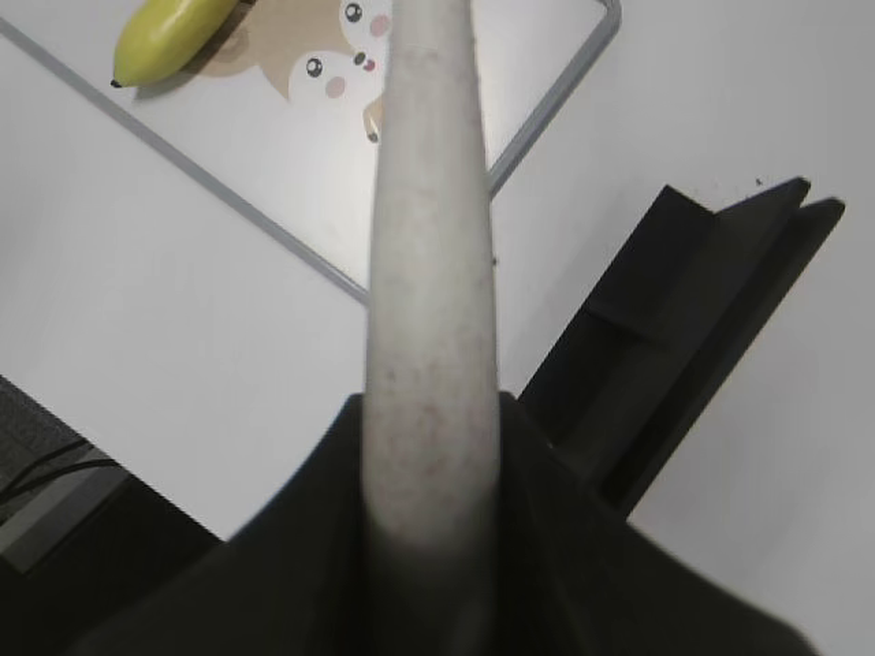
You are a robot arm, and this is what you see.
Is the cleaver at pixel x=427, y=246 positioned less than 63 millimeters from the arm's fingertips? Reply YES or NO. YES
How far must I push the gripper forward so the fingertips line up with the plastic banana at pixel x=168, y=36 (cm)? 30.1 centimeters ahead.
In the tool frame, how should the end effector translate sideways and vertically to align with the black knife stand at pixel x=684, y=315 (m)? In the gripper's frame, pointing the fingers straight at the black knife stand at pixel x=684, y=315 calls for a shift of 0.107 meters right and 0.047 meters down.
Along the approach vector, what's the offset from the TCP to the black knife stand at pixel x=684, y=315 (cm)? Approx. 15.0 centimeters.
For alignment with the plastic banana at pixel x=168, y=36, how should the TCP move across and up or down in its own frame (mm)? To center the plastic banana at pixel x=168, y=36 on the tool axis, the gripper moves 139 millimeters left and 53 millimeters up.
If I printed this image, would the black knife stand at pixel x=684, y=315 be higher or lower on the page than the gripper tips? In the image, the black knife stand at pixel x=684, y=315 appears higher than the gripper tips.
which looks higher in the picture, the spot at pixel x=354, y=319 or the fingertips In the picture, the spot at pixel x=354, y=319 appears higher than the fingertips.
